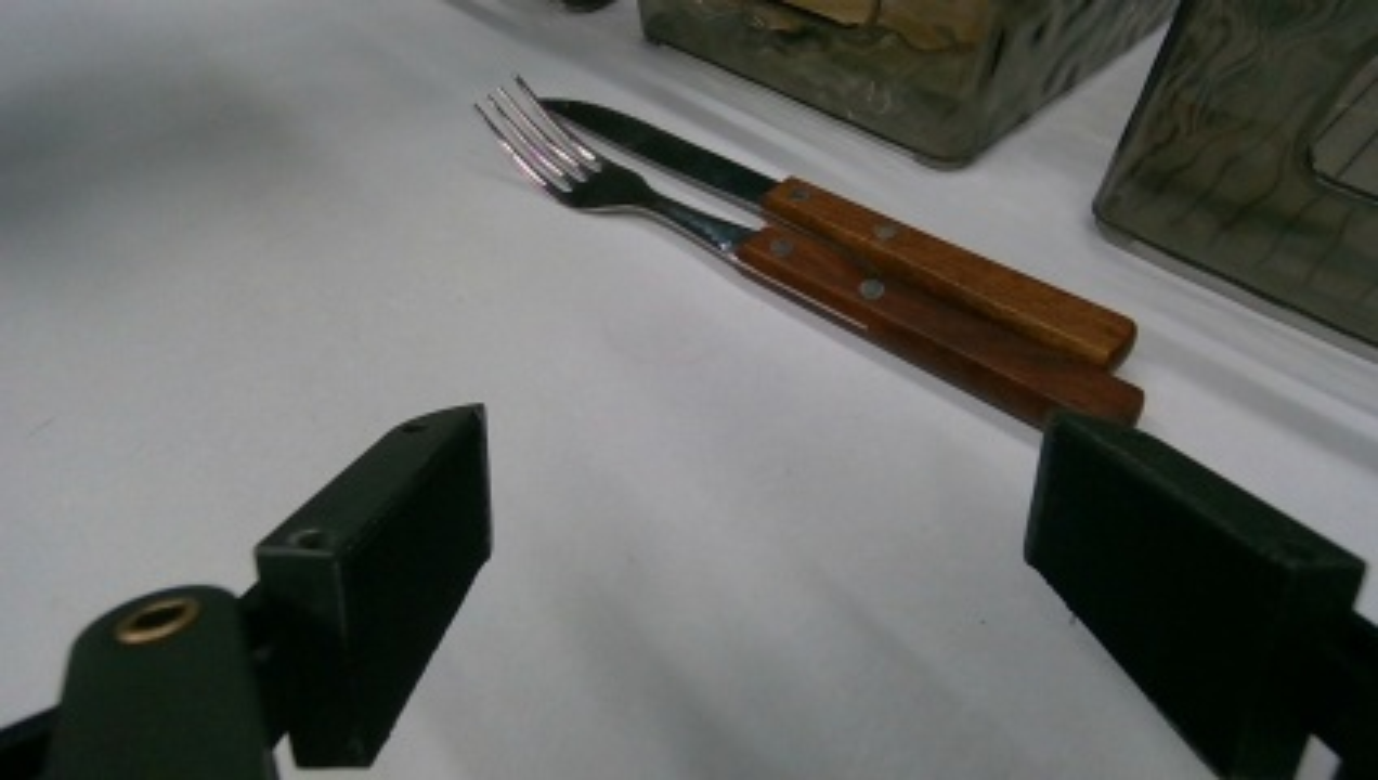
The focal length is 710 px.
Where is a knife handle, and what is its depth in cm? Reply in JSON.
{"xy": [1087, 333], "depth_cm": 15.0}
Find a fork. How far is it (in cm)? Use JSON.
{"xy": [992, 362], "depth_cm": 15.0}
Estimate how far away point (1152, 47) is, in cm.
24.3
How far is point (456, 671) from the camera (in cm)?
12.8
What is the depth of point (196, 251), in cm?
21.9
